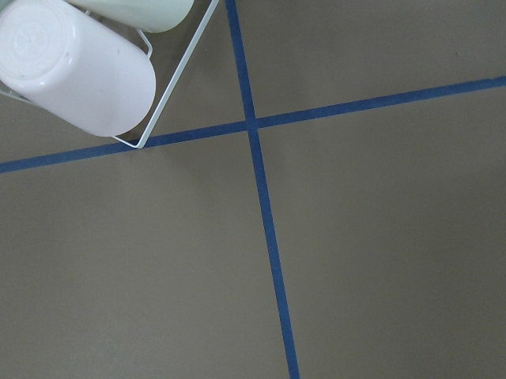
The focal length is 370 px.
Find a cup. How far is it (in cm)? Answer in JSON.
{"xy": [62, 59], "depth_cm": 20.8}
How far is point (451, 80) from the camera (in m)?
0.35
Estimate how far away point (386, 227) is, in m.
0.36
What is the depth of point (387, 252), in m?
0.36
